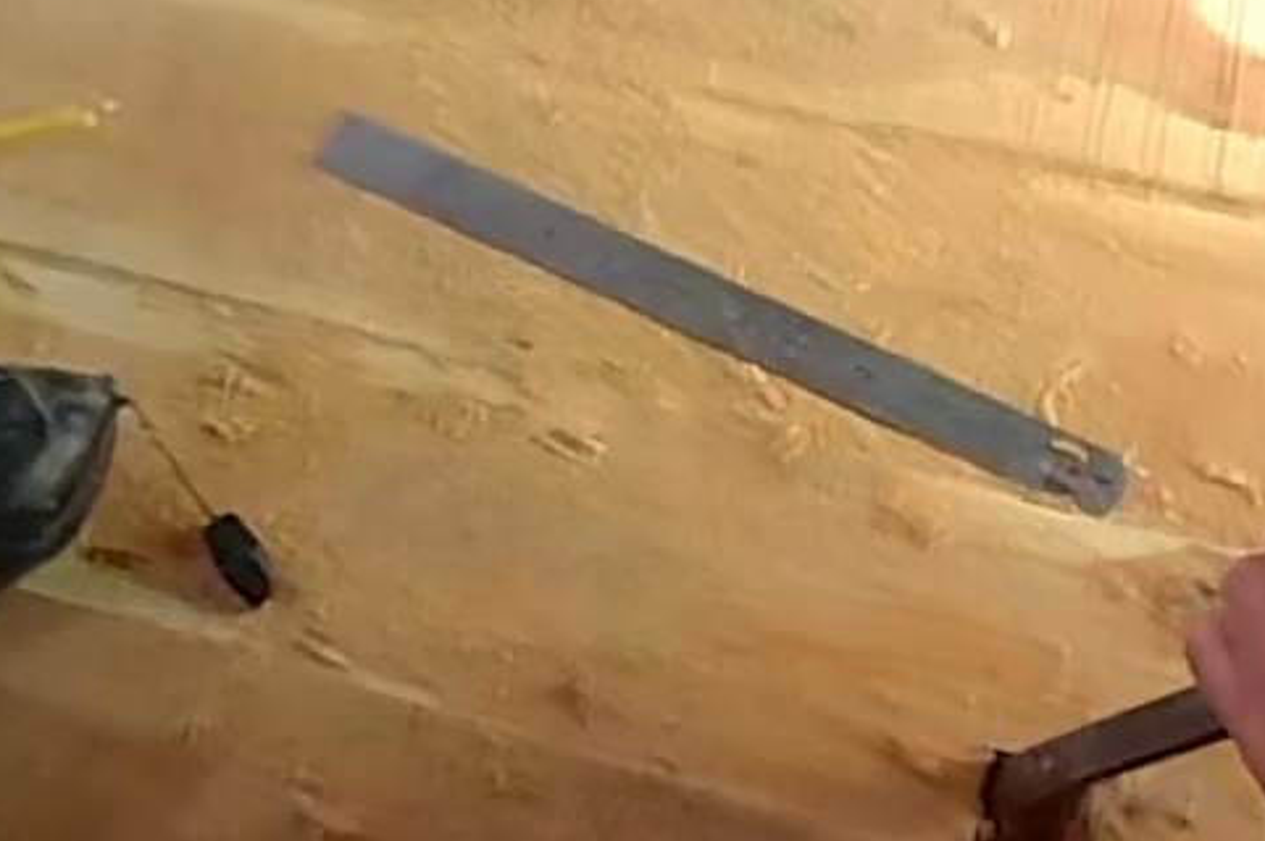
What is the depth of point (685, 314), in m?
0.608
